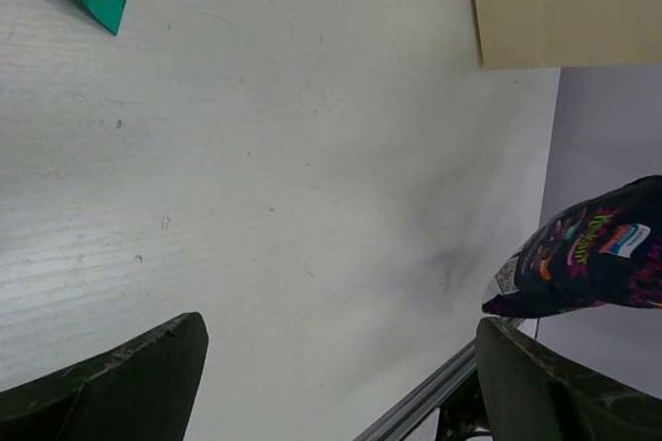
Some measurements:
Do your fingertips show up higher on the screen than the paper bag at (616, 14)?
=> Nope.
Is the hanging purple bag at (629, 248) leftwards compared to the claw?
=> Nope.
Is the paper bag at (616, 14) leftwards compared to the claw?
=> Nope.
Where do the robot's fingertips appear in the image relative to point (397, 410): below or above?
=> Above.
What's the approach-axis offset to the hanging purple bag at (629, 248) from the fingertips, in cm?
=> Around 14.3 centimetres.
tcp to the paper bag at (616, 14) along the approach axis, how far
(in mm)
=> Around 313 millimetres.
